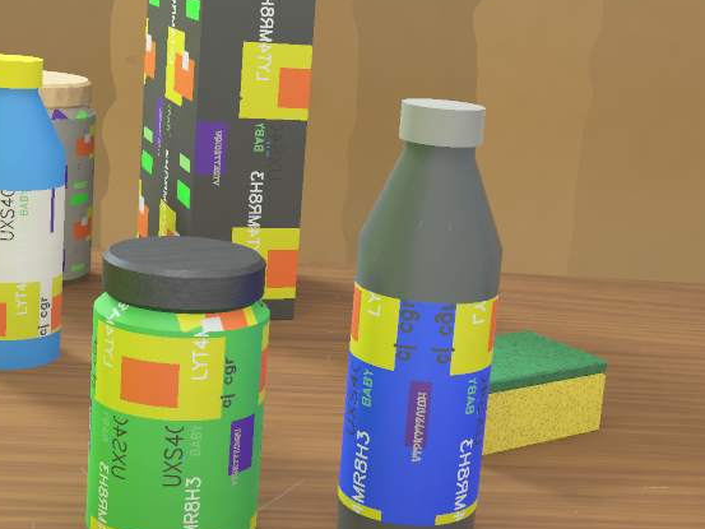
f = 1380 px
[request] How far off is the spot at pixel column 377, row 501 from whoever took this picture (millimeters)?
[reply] 501
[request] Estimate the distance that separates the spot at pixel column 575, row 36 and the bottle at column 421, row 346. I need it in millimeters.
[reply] 838
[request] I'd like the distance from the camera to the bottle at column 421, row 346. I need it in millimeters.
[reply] 484
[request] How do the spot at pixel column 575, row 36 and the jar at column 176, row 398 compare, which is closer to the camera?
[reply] jar at column 176, row 398
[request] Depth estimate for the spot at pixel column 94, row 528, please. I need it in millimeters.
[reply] 492
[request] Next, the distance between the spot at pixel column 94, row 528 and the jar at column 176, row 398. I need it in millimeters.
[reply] 63
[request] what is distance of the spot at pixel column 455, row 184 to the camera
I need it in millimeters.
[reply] 482
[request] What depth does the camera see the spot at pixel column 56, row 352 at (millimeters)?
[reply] 707
